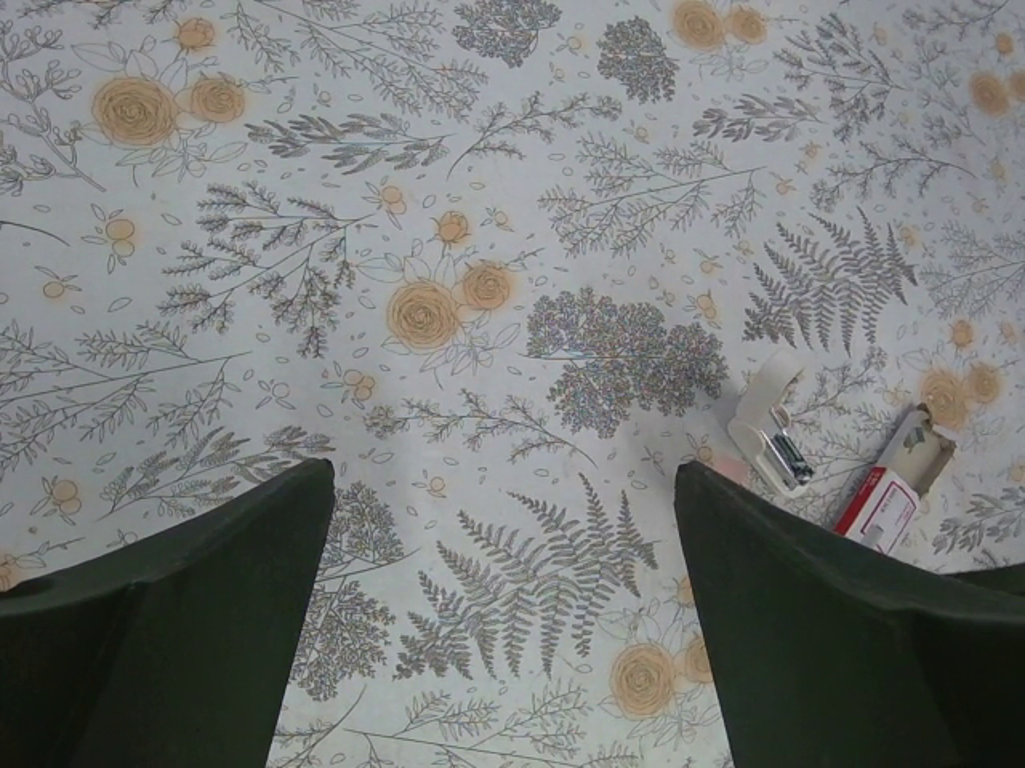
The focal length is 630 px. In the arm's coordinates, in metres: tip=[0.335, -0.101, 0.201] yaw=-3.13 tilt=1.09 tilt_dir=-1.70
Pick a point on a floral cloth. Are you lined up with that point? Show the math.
Floral cloth: pixel (474, 252)
Going straight down, the gripper lands at: (409, 492)
Gap right in the picture ≈ 0.032 m
Gap up in the picture ≈ 0.137 m
Picture right, in the arm's axes = (cos(yaw), sin(yaw)) = (cos(-3.13), sin(-3.13)) = (-1.000, -0.012)
Picture up, in the arm's axes = (-sin(yaw), cos(yaw)) = (0.012, -1.000)
Move = gap right × picture right + gap up × picture up = 0.032 × (-1.000, -0.012) + 0.137 × (0.012, -1.000) = (-0.030, -0.137) m
New position = tip + move = (0.335, -0.101) + (-0.030, -0.137) = (0.305, -0.238) m
Distance to move = √((-0.030)² + (-0.137)²) = 0.140 m
Lined up (within 0.02 m)? 0.140 ≥ 0.02, so no
